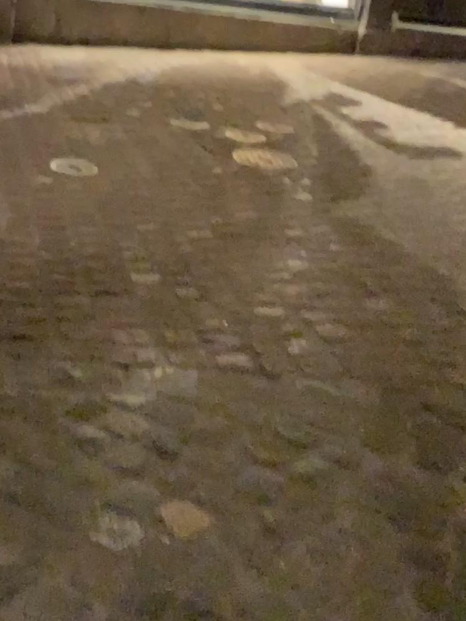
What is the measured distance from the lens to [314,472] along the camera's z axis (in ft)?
6.90

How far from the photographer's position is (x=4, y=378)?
89.3 inches

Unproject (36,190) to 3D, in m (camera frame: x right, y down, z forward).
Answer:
(-0.73, -0.44, 3.70)

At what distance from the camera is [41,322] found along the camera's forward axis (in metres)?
2.58

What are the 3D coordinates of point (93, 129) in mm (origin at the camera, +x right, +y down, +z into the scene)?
(-665, -863, 4733)

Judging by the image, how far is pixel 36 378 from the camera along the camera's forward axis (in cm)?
229

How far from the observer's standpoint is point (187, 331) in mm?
2659

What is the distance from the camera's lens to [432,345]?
2.78m

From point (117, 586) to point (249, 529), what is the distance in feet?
0.96

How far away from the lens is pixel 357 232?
3675 mm

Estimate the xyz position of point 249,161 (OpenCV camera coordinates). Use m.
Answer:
(0.07, -0.66, 4.46)

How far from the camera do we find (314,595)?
5.85 feet

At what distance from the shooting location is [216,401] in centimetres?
232
